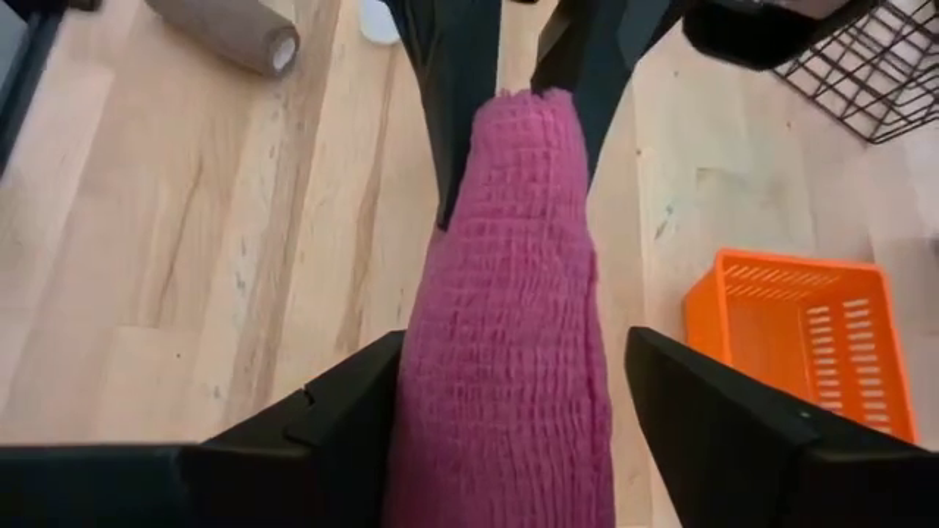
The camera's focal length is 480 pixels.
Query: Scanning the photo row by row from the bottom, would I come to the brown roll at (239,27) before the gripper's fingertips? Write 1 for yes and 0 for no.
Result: 0.
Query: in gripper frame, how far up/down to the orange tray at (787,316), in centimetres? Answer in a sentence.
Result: Shift 9.2 centimetres down.
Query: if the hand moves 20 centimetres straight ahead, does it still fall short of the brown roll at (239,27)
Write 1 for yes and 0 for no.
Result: 1
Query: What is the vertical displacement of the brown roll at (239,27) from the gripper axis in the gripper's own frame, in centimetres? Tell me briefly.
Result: Estimate: 9.6 centimetres up.
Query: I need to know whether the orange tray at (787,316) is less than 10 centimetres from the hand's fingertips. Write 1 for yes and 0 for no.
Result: 0
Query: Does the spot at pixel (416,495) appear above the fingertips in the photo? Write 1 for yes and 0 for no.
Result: 0.
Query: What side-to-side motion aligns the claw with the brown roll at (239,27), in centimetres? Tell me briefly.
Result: Roughly 16.2 centimetres left.
